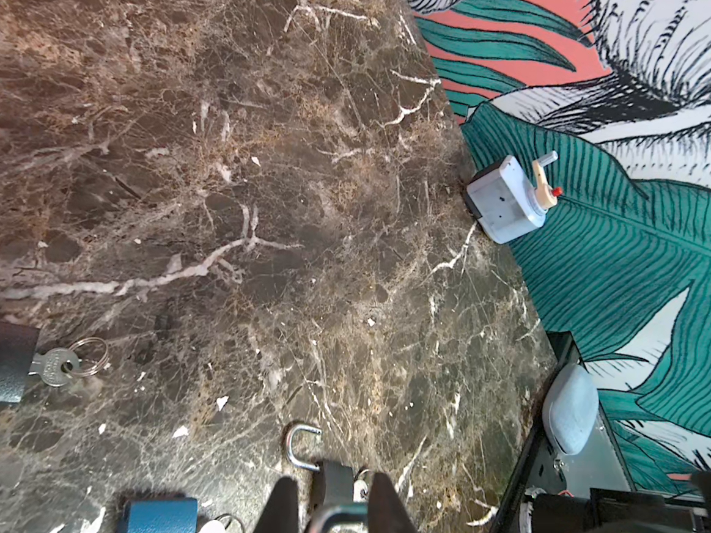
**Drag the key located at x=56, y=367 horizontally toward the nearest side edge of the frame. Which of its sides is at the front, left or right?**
left

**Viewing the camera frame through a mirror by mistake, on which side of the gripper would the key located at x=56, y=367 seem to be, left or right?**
right

